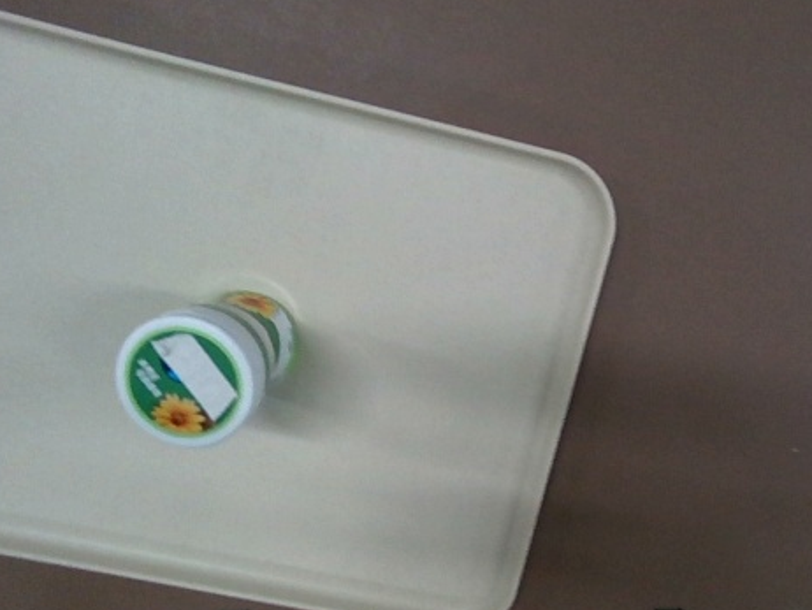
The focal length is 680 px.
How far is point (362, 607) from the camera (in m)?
0.389
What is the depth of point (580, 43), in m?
0.319
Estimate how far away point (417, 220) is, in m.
0.336
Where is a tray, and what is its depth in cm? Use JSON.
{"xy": [116, 183], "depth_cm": 32.3}
